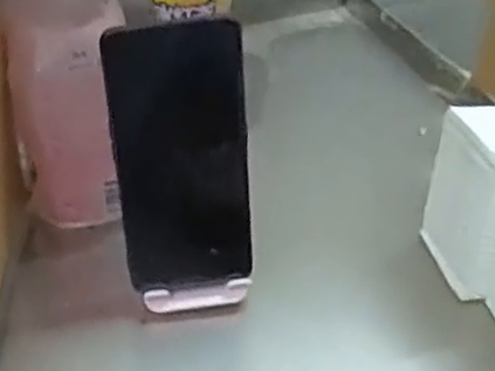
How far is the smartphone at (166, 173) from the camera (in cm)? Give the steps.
Opposite edges: (168, 22), (198, 287)
True span across the view ~ 15.5 cm
Apparent span = sqrt((198 - 168)**2 + (287 - 22)**2) = 267 px
Focal length ~ 740 px
Distance from the camera = focal length * true span / apparent span = 740 * 15.5 / 267 = 43.0 cm
